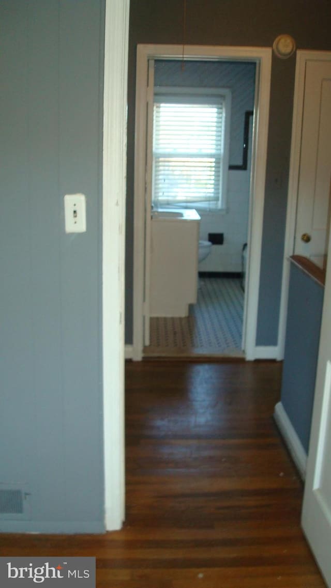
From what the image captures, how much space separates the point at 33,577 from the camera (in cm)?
193

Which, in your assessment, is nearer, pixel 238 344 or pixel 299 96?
pixel 299 96

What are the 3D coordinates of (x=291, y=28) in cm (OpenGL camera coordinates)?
(78, 164, -348)

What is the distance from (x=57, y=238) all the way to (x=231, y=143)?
4535 mm

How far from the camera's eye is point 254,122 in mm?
3680

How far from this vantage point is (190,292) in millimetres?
4789

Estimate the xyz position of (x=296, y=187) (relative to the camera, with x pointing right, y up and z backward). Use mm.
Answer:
(858, 698, -3713)

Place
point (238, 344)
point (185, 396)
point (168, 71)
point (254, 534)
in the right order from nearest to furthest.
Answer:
point (254, 534), point (185, 396), point (238, 344), point (168, 71)

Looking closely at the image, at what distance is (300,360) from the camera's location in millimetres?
2697

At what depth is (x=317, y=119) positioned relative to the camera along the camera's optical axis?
361 centimetres

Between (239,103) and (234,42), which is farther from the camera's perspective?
(239,103)

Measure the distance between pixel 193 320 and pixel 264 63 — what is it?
2.11 metres

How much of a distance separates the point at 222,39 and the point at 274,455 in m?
2.49

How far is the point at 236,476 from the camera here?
256 centimetres

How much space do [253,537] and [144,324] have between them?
210 centimetres

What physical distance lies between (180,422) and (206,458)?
1.24 feet

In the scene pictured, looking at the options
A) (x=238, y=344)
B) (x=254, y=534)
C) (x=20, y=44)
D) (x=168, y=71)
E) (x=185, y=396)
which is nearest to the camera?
(x=20, y=44)

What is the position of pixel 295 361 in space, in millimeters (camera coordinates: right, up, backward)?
(639, -335, -2787)

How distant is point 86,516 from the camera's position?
2.15 m

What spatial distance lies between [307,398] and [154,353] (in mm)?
1615

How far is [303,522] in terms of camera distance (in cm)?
219

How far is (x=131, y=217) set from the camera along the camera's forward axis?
12.3 ft

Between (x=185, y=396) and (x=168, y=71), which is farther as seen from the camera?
(x=168, y=71)
